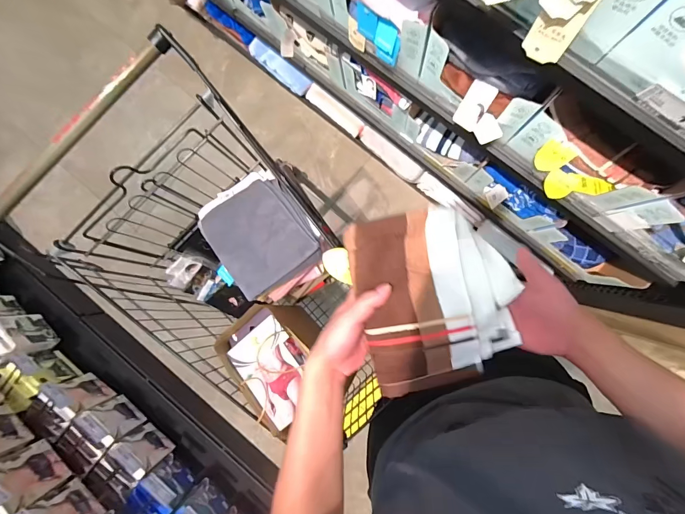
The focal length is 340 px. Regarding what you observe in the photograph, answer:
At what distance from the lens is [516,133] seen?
0.564 meters

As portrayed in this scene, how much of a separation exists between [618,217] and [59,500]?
141.0 centimetres

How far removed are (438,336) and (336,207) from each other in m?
1.009

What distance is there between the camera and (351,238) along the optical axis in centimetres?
42.7

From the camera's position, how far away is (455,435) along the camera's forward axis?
0.406 meters

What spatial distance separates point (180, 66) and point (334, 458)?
1581 millimetres

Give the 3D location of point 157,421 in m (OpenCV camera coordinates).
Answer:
(-0.703, 0.627, 1.311)

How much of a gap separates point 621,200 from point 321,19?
2.043 feet

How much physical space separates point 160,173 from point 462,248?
526 millimetres

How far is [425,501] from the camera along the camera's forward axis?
1.015 ft

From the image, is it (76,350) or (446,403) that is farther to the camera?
(76,350)

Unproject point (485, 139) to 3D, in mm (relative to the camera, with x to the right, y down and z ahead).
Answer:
(238, -195, 572)

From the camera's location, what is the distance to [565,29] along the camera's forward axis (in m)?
0.330

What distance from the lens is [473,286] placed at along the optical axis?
430 millimetres

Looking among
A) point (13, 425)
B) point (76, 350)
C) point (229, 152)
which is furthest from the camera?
point (76, 350)

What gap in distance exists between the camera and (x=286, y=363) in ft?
2.289

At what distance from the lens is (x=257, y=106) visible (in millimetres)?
1401

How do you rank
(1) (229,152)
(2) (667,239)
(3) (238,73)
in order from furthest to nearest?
(3) (238,73)
(1) (229,152)
(2) (667,239)

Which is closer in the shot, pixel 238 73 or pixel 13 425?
pixel 13 425

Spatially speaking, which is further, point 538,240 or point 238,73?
point 238,73

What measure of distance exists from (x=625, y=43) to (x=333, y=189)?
1.095m

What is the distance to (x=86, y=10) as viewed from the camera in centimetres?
137.4

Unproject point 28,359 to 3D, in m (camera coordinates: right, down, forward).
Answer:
(-0.969, 0.317, 1.061)
